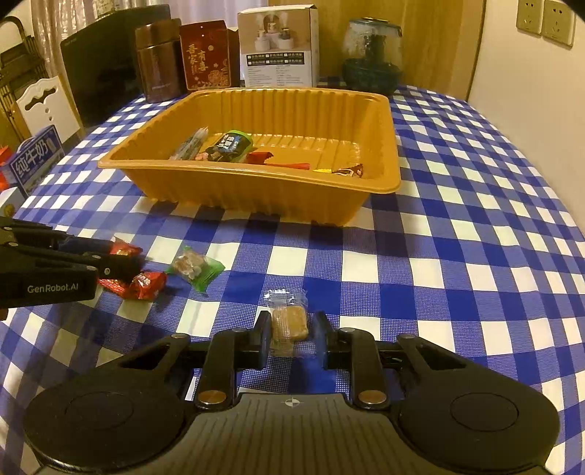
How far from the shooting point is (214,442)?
4.3cm

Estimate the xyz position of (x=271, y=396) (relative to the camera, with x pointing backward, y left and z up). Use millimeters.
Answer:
(-58, 5, -34)

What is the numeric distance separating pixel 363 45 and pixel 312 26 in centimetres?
10.0

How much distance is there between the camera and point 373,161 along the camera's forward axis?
0.225 meters

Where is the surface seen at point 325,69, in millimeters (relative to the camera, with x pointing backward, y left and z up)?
(-534, -79, 429)

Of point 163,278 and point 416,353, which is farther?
point 163,278

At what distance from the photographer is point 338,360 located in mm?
89

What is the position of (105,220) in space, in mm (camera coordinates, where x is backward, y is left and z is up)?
(-246, 203, 36)

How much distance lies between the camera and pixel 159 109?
18.07 inches

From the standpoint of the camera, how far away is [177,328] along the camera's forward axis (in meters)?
0.173

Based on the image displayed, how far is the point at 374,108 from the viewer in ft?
0.924

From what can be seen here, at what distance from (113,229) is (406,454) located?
0.293 meters

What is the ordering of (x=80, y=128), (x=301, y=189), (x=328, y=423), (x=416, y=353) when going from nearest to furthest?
(x=328, y=423)
(x=416, y=353)
(x=301, y=189)
(x=80, y=128)

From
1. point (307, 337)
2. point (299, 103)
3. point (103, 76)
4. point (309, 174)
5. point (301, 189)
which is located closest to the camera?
point (307, 337)

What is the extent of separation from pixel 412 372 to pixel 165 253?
211mm

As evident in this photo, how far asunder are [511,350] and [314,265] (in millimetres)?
171

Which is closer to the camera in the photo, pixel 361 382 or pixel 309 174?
pixel 361 382

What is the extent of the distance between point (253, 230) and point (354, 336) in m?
0.160

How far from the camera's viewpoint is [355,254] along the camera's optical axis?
0.690 ft

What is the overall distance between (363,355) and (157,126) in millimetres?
324

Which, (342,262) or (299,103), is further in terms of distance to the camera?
(299,103)

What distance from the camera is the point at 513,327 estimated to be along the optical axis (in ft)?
0.516

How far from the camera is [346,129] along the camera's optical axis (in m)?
0.319
